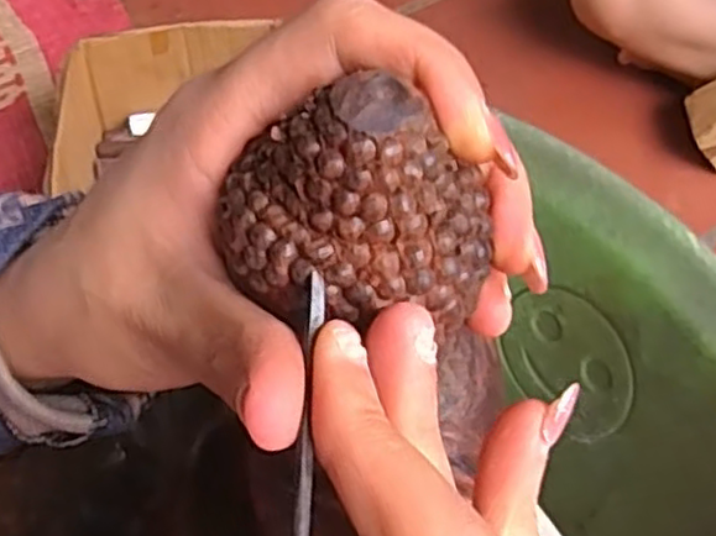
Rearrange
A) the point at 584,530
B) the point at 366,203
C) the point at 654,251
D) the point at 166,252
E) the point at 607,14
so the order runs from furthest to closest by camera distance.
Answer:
the point at 607,14 → the point at 584,530 → the point at 654,251 → the point at 166,252 → the point at 366,203

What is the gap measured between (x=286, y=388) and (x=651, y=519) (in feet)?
0.86

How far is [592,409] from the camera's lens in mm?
362

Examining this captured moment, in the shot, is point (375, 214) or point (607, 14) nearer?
point (375, 214)

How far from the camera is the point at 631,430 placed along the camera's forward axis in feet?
1.15

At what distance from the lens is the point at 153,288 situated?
18.1 centimetres

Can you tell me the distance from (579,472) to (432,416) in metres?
0.26

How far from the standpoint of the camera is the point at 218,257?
180 mm

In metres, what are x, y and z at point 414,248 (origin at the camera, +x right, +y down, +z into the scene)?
(0.011, -0.003, 0.158)

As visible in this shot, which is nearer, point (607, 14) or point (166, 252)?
point (166, 252)

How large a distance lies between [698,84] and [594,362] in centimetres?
75.3

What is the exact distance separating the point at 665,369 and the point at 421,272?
0.20 m

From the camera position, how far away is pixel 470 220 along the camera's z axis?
0.550 ft

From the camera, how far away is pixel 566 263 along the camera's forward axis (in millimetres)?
346

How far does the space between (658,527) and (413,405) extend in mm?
246

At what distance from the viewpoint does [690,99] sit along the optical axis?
984 mm

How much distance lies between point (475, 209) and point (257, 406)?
0.06 metres

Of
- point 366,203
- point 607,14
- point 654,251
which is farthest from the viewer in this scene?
point 607,14

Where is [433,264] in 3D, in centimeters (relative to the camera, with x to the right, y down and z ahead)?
(1.4, 0.0, 16.0)

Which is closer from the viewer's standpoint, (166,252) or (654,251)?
(166,252)

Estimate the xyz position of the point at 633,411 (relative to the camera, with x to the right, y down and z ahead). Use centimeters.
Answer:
(11.3, 6.0, 34.6)

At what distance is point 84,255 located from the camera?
0.19 metres

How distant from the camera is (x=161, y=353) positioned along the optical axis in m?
0.18
